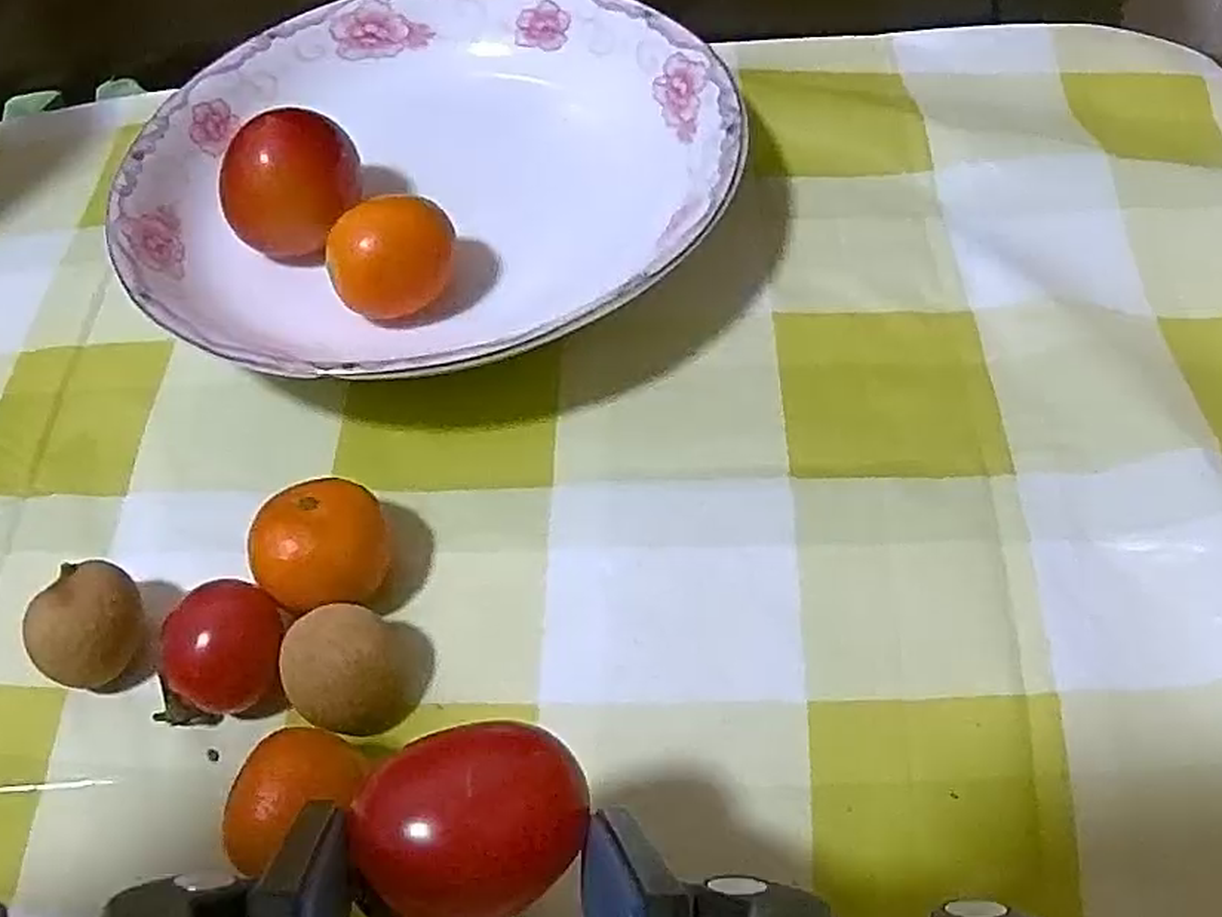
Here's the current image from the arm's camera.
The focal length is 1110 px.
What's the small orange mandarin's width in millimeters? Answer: 34 millimetres
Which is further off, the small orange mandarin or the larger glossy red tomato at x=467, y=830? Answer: The small orange mandarin
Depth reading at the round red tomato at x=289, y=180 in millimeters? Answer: 293 millimetres
